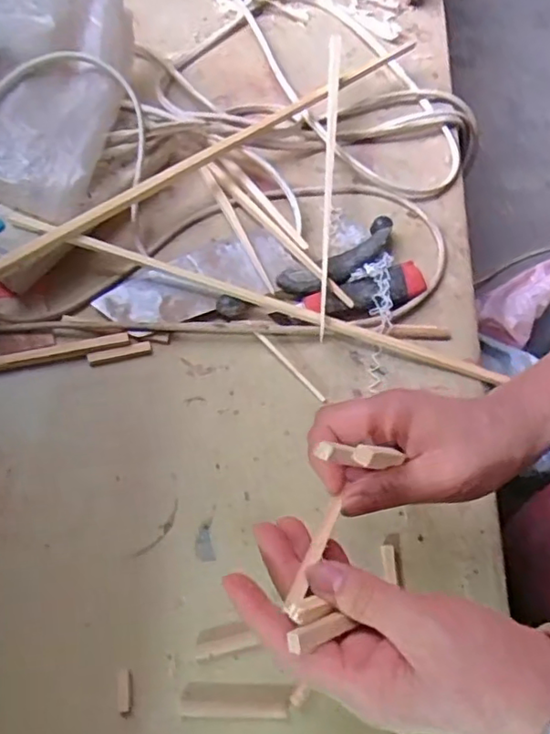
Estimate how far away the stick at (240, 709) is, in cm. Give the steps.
Edges: (179, 709), (289, 712)
True size ~ 7.8 cm
Size in the image = sqrt((289 - 179)**2 + (712 - 709)**2) = 110 px
Focal length ~ 580 px
Depth = focal length * true size / size in the image = 580 * 7.8 / 110 = 41.1 cm
